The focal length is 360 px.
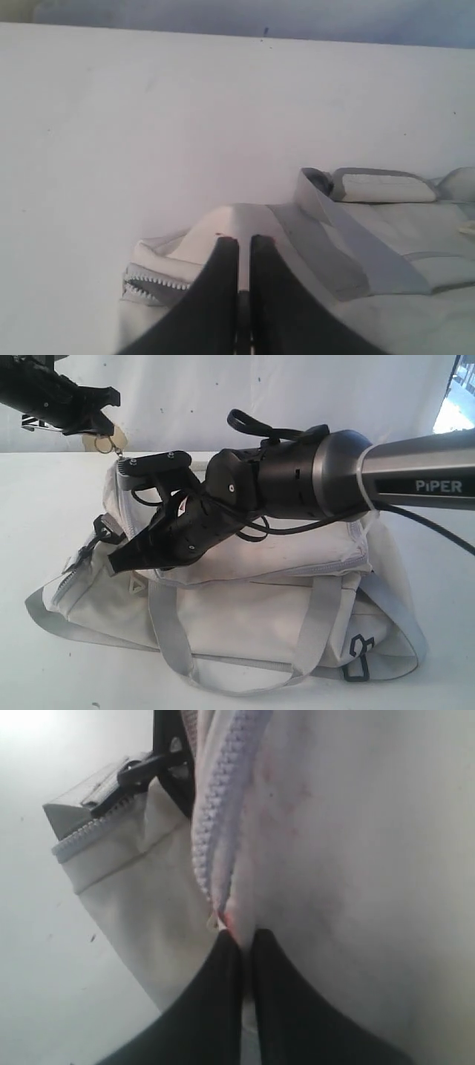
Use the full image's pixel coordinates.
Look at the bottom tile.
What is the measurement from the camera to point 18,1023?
235mm

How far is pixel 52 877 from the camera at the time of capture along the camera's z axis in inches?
10.40

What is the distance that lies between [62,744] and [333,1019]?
309 mm

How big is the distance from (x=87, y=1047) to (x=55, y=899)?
100 mm

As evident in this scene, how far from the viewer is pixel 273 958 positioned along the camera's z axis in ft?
0.316

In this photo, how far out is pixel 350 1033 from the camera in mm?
64

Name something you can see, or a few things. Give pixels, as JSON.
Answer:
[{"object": "closed zipper teeth", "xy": [205, 822]}]

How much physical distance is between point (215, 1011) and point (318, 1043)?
22 mm

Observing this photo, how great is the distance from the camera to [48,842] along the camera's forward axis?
273 millimetres

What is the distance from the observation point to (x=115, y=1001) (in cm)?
22.8

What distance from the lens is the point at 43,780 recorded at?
29.2 centimetres

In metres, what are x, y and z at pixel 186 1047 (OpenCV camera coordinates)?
(-0.008, 0.029, 0.061)

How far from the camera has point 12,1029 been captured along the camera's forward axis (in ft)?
0.770

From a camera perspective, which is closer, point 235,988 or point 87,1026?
point 235,988

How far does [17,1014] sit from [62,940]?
0.174ft

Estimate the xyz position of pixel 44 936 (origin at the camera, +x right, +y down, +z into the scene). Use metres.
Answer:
(-0.131, 0.045, 0.252)

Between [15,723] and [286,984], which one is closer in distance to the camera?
[286,984]

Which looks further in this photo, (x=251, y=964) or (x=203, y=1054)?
(x=251, y=964)
